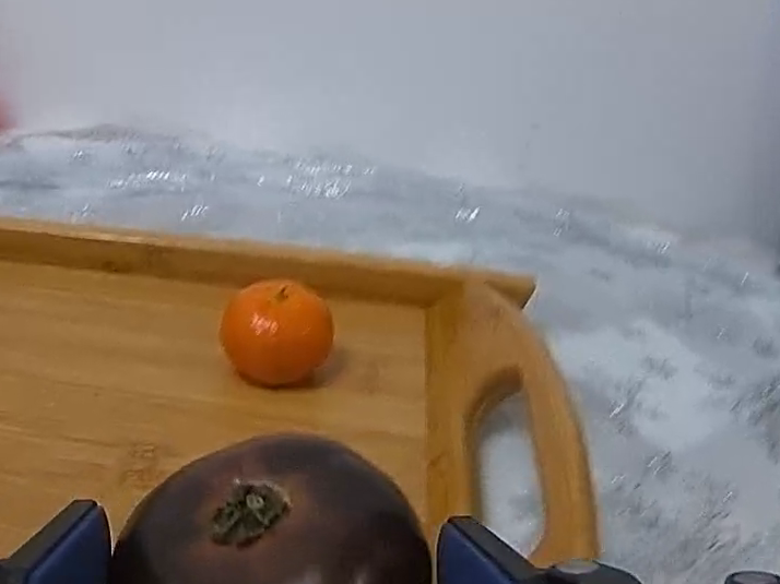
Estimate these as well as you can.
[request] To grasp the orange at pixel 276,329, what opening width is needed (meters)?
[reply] approx. 0.038 meters
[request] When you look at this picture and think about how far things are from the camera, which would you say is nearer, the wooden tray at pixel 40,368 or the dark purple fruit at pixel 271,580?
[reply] the dark purple fruit
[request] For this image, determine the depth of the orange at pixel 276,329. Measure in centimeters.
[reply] approx. 26.5 centimeters
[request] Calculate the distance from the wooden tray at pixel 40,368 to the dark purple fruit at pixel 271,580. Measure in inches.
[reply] approx. 7.0 inches
